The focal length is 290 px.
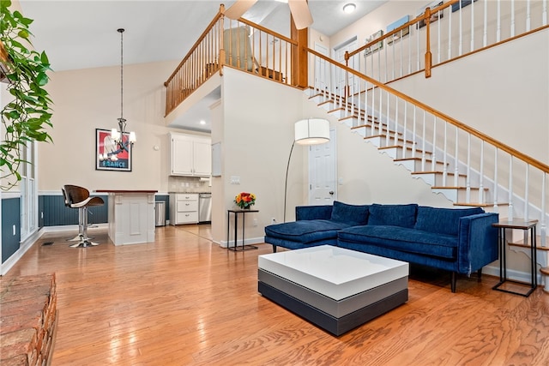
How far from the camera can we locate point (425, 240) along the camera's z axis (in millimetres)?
2867

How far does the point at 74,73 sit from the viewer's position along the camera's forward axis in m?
6.62

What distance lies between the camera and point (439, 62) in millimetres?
4648

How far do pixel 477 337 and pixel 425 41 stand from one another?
5202 millimetres

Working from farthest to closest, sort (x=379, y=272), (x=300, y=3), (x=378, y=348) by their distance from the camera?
(x=300, y=3) → (x=379, y=272) → (x=378, y=348)

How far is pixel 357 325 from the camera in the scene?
197cm

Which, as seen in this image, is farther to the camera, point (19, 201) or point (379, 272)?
point (19, 201)

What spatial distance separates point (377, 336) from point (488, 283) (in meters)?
1.91

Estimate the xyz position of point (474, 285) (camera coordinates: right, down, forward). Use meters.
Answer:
(2.05, 1.05, 2.92)

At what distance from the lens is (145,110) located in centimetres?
755

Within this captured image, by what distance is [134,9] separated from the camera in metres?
4.70

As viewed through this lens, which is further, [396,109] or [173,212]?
[173,212]

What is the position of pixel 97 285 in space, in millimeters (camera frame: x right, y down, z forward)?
(-1787, 1030, 2875)

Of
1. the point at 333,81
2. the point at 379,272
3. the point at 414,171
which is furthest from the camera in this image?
the point at 333,81

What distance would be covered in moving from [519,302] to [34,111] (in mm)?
3636

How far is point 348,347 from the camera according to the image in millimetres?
1743

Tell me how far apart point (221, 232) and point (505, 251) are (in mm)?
3817

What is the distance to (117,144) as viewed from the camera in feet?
22.9

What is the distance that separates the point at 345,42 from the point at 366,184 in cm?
456

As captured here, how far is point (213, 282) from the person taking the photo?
116 inches

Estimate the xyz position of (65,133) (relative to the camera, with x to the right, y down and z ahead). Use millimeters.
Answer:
(-4772, -1137, 6512)

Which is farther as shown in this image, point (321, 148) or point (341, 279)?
point (321, 148)

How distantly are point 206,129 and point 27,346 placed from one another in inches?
300
